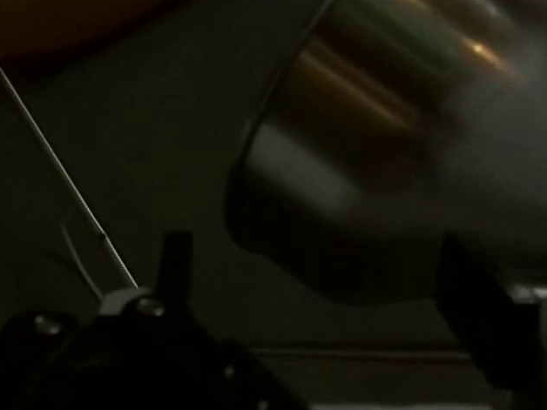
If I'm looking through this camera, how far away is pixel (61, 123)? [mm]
1017 mm
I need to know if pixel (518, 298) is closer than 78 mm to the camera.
no
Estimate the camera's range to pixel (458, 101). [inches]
7.5 in
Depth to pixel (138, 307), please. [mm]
118 mm
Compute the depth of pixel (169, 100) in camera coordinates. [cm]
103.6 cm
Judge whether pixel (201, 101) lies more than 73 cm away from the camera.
yes
